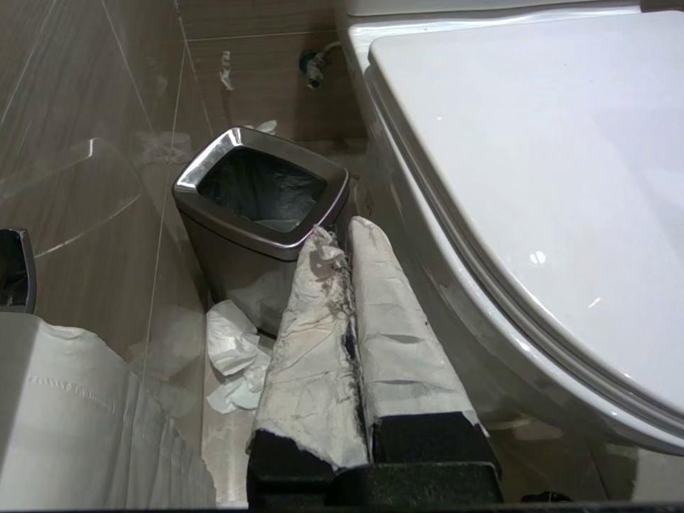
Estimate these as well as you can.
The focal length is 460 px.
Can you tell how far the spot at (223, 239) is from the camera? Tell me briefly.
62.7 cm from the camera.

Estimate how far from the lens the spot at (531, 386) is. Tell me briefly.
40.9 cm.

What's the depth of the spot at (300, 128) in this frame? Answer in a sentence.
It's about 110.4 cm away.

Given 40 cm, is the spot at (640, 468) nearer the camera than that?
no

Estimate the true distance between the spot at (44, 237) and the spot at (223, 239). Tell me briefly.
approx 30.2 cm

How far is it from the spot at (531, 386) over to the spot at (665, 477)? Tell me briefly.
Close to 42.8 cm.

